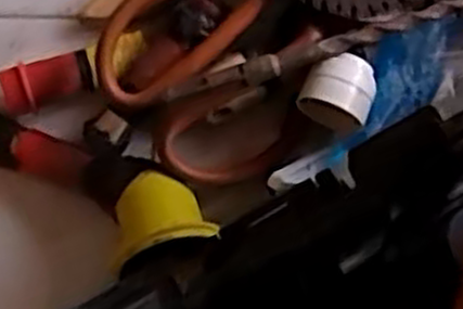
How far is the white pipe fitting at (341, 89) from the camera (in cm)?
40.2
